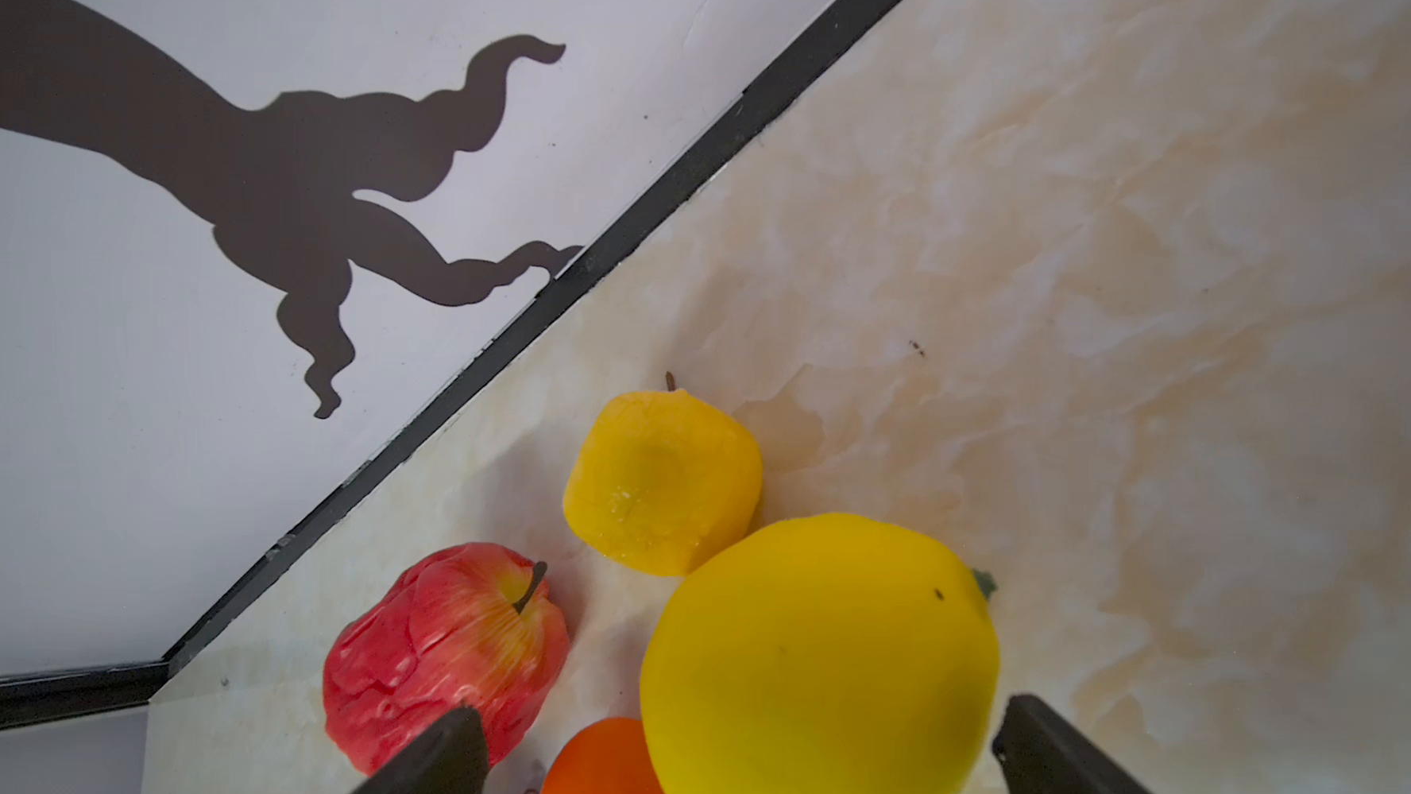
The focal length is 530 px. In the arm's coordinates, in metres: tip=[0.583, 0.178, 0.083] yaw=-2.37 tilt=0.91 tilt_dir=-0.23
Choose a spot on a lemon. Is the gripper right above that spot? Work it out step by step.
Lemon: pixel (817, 697)
Spot straight below the gripper: (769, 725)
Gap right in the picture ≈ 0.010 m
Gap up in the picture ≈ 0.006 m
Picture right, in the arm's axes = (cos(yaw), sin(yaw)) = (cos(-2.37), sin(-2.37)) = (-0.717, -0.697)
Picture up, in the arm's axes = (-sin(yaw), cos(yaw)) = (0.697, -0.717)
Move = gap right × picture right + gap up × picture up = 0.010 × (-0.717, -0.697) + 0.006 × (0.697, -0.717) = (-0.003, -0.011) m
New position = tip + move = (0.583, 0.178) + (-0.003, -0.011) = (0.580, 0.167) m
Distance to move = √((-0.003)² + (-0.011)²) = 0.011 m
Lined up (within 0.02 m)? 0.011 < 0.02, so yes
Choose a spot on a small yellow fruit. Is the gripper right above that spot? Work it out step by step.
Small yellow fruit: pixel (659, 482)
Spot straight below the gripper: (769, 725)
Gap right in the picture ≈ -0.037 m
Gap up in the picture ≈ 0.048 m
Picture right, in the arm's axes = (cos(yaw), sin(yaw)) = (cos(-2.37), sin(-2.37)) = (-0.717, -0.697)
Picture up, in the arm's axes = (-sin(yaw), cos(yaw)) = (0.697, -0.717)
Move = gap right × picture right + gap up × picture up = -0.037 × (-0.717, -0.697) + 0.048 × (0.697, -0.717) = (0.060, -0.009) m
New position = tip + move = (0.583, 0.178) + (0.060, -0.009) = (0.643, 0.169) m
Distance to move = √(0.060² + (-0.009)²) = 0.061 m
Lined up (within 0.02 m)? 0.061 ≥ 0.02, so no
